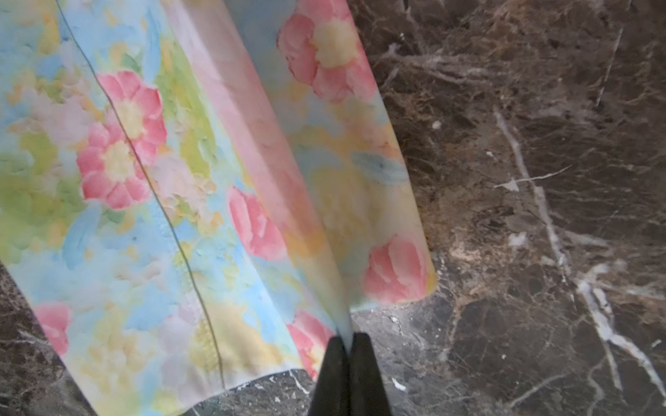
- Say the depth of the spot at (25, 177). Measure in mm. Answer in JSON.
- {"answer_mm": 164}
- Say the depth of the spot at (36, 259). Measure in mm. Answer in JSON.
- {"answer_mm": 169}
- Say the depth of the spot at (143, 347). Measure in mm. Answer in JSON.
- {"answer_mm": 177}
